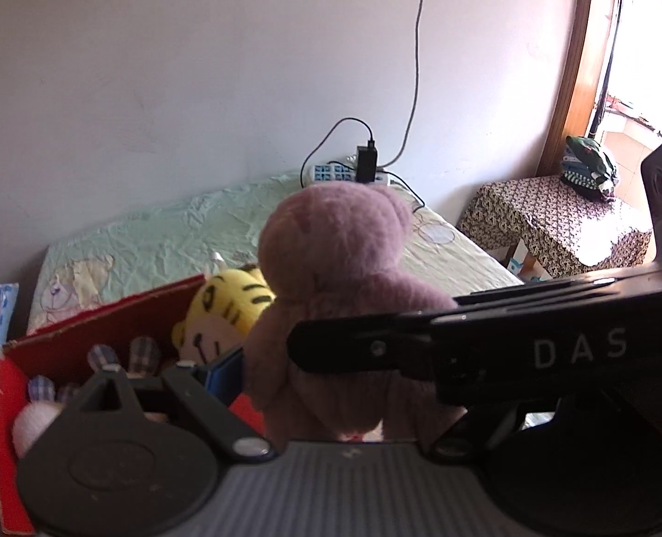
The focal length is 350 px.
Between the box located at [79, 339] and pixel [475, 61], the distance is 106.6 cm.
The distance of the patterned side table located at [557, 224] from the yellow tiger plush located at [223, 311] is about 103.2 cm.
The yellow tiger plush located at [223, 311] lies at roughly 24.9 cm from the camera.
In camera coordinates, the box located at [79, 339] has a depth of 25.8 cm.
